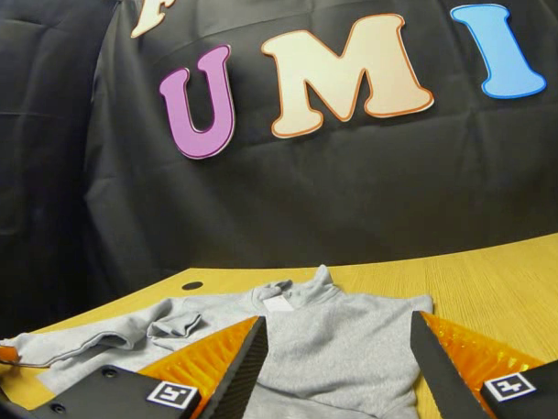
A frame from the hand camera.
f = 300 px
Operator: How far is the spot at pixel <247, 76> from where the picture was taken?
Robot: approx. 27.1 inches
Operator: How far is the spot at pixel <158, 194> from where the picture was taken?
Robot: approx. 34.5 inches
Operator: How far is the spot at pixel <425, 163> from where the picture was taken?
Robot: approx. 22.2 inches
